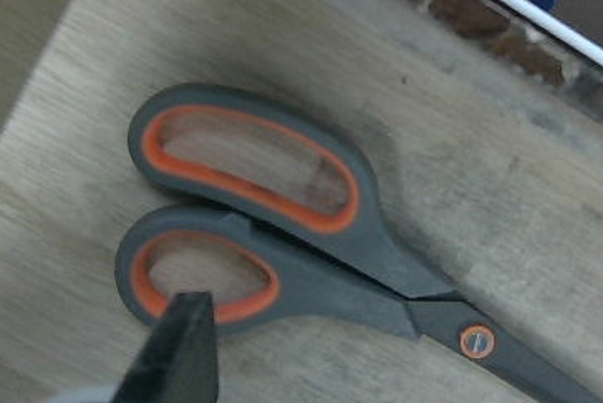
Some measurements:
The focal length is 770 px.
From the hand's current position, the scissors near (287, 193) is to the left.
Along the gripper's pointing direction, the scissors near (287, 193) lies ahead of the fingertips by 7.4 cm.
